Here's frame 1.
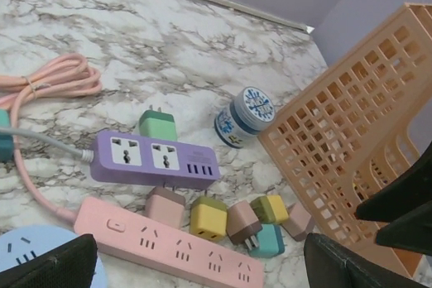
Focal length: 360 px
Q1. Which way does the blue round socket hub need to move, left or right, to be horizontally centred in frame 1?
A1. right

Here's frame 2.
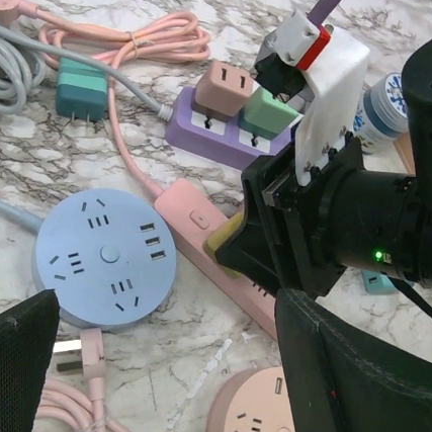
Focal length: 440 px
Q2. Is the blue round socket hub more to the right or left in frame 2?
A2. left

